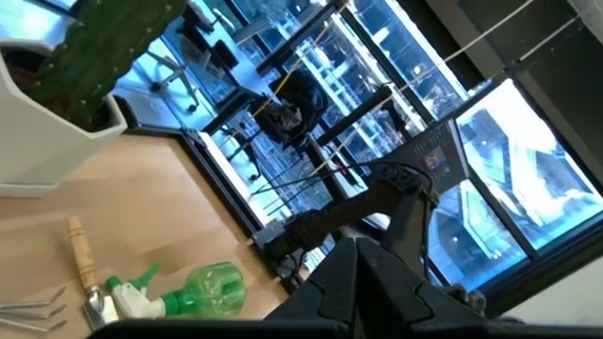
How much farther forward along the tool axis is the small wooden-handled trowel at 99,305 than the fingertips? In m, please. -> roughly 0.233 m
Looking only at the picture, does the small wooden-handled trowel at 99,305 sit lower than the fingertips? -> yes
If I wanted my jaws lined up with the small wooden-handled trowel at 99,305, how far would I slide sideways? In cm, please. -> 27.4 cm left
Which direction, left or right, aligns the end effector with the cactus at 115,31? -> left
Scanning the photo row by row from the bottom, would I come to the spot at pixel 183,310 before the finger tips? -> yes
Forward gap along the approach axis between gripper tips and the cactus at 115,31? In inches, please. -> roughly 11.2 in
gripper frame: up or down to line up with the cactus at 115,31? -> up
